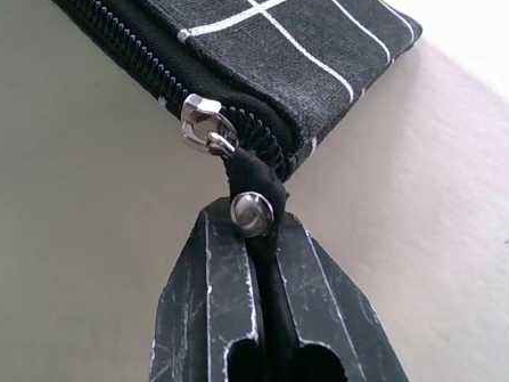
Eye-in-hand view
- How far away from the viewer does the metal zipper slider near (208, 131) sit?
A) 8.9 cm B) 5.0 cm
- A
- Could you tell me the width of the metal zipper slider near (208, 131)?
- 1.2 cm
